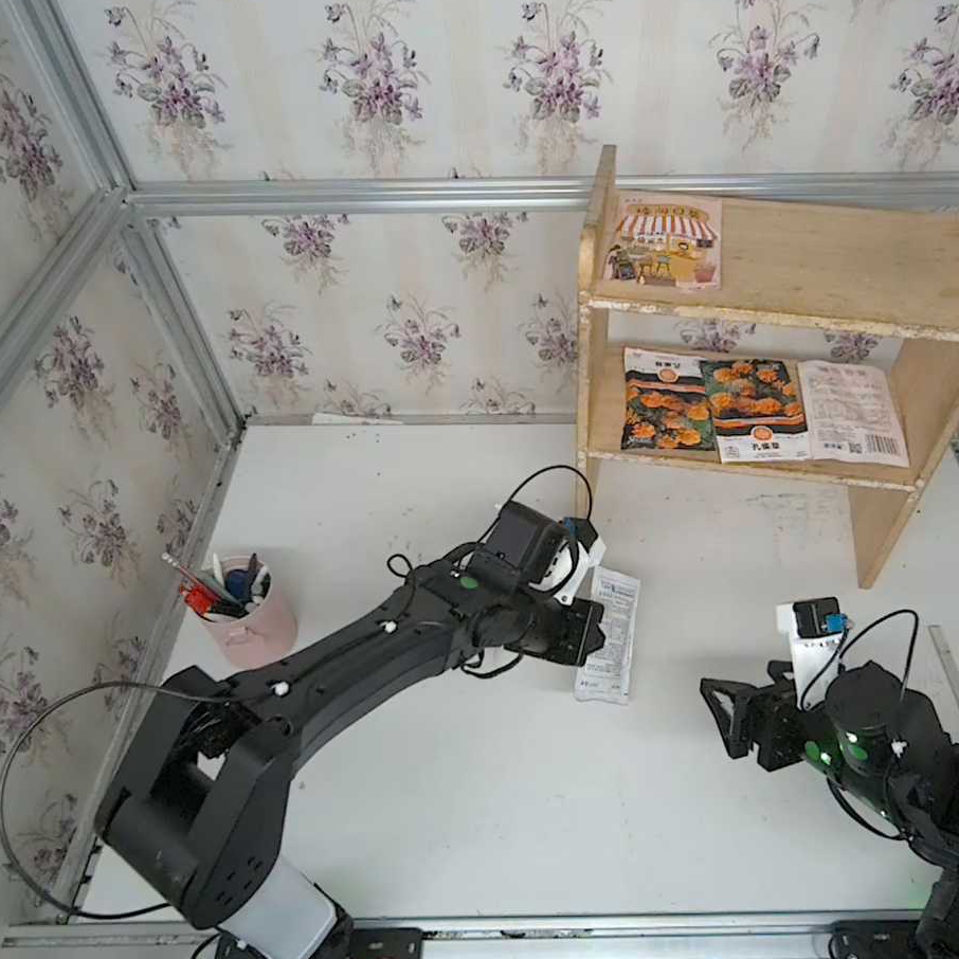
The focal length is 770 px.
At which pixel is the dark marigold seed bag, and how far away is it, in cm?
(667, 403), 94.2 cm
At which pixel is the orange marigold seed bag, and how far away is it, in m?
(759, 414), 0.940 m
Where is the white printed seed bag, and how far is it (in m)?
(850, 413), 0.932 m
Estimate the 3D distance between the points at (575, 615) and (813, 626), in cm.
23.2
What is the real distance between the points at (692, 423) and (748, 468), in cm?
8.7
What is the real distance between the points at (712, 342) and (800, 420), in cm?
29.8
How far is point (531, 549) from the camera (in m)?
0.691
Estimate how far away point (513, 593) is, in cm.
67.1
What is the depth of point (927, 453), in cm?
83.5
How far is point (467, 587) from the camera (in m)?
0.631
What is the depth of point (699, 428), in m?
0.919
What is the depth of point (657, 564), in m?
1.053
